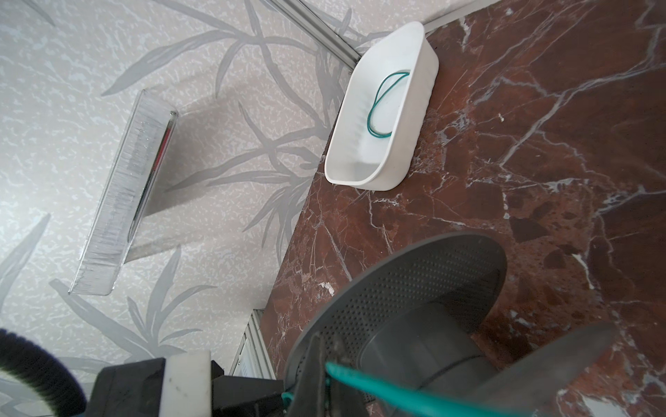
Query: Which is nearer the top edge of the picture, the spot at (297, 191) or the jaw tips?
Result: The spot at (297, 191) is nearer the top of the picture than the jaw tips.
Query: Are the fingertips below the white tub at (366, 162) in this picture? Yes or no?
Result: Yes.
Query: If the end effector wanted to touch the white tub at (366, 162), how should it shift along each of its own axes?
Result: The hand-frame displacement from the fingertips to the white tub at (366, 162) is 3.4 in to the right, 1.6 in down and 14.9 in forward.
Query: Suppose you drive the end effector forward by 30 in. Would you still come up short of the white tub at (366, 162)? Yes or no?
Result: No.
